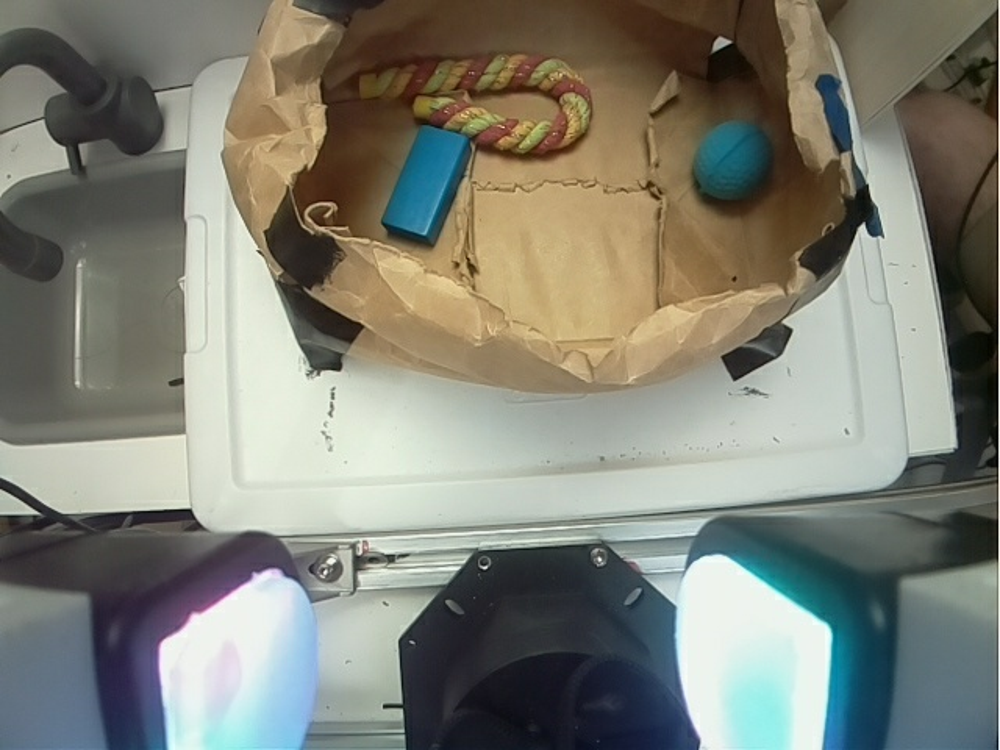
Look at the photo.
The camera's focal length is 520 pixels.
the blue ball width (real) (centimetres) = 3.9
the blue ball camera distance (centimetres) = 25.5
